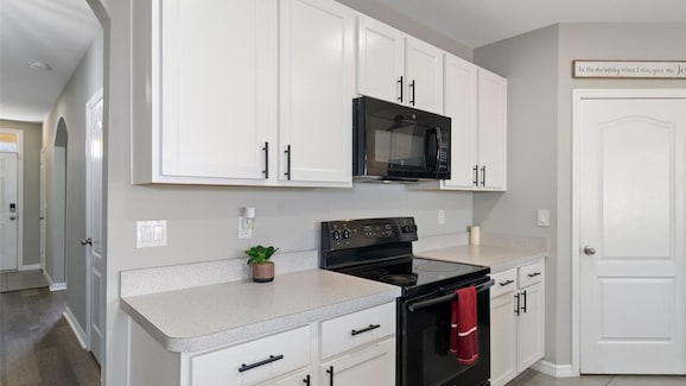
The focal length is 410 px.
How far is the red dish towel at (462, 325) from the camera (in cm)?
199.3
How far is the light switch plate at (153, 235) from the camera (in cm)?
173.2
